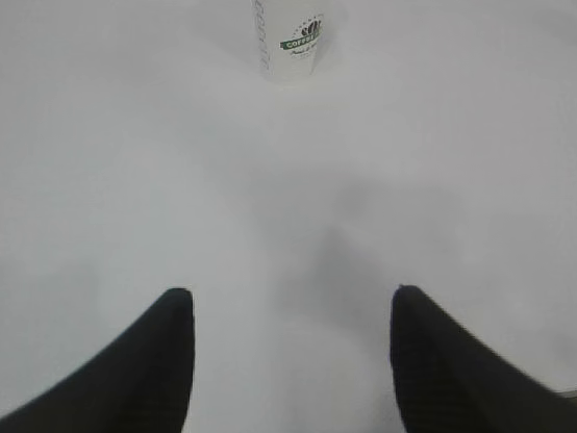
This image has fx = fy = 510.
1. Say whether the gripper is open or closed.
It is open
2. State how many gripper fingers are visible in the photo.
Two fingers
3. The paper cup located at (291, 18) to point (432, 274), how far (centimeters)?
26.3 centimetres or so.
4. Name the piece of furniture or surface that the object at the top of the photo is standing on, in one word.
Table
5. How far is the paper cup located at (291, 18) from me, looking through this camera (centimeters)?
The paper cup located at (291, 18) sits about 47.1 centimetres away.
